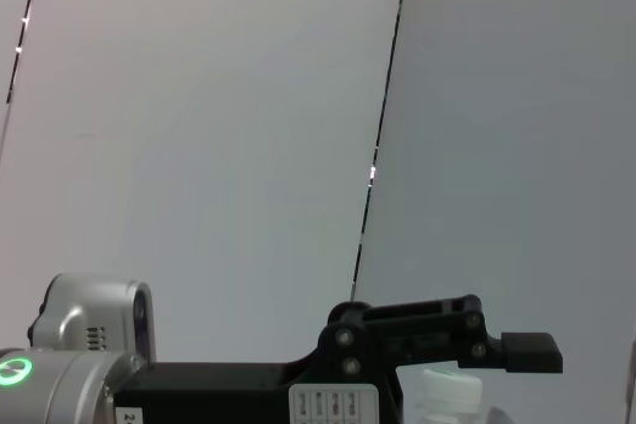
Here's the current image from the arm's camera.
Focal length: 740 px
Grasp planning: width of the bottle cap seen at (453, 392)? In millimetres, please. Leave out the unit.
20

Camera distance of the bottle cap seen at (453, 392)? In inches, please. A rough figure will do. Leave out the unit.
14

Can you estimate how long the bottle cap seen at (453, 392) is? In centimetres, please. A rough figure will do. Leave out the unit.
3

